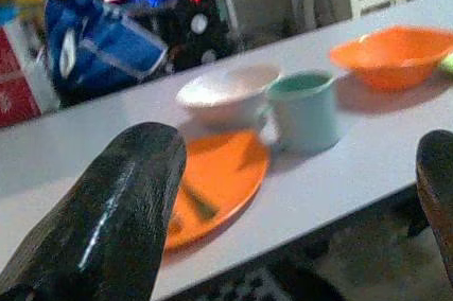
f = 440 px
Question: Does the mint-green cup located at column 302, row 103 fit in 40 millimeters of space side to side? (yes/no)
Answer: No.

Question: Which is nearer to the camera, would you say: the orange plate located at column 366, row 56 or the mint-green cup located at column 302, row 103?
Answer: mint-green cup

